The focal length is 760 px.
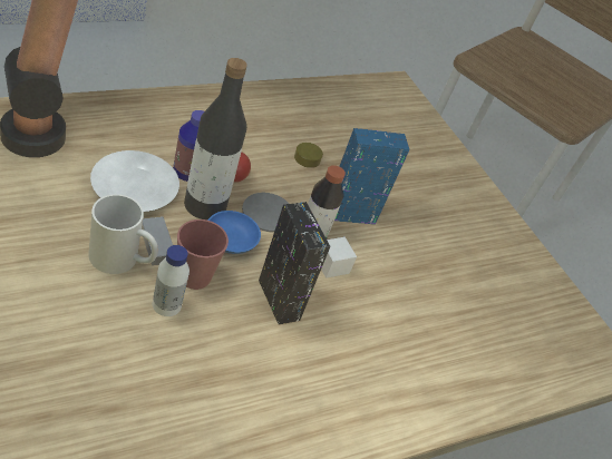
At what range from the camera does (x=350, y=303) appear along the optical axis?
1.267m

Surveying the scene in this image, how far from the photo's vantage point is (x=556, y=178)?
2.795 meters

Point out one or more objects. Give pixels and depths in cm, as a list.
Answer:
- box (369, 173): 131.3 cm
- block (339, 259): 126.5 cm
- mug (117, 244): 113.5 cm

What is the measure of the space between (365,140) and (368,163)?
4.4cm

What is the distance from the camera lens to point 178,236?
114.8 cm

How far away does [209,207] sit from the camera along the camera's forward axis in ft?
4.239

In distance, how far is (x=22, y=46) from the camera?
1194 mm

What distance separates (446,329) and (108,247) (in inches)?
22.24

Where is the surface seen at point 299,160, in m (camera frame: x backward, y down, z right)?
(-1.472, -0.132, -0.013)

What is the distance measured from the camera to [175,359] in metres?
1.107

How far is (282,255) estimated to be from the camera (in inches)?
45.27

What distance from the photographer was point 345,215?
1384 millimetres

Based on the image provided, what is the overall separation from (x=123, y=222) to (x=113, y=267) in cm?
7.8

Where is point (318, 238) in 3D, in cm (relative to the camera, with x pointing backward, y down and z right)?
(-109.3, 1.3, 1.7)

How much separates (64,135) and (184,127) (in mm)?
220
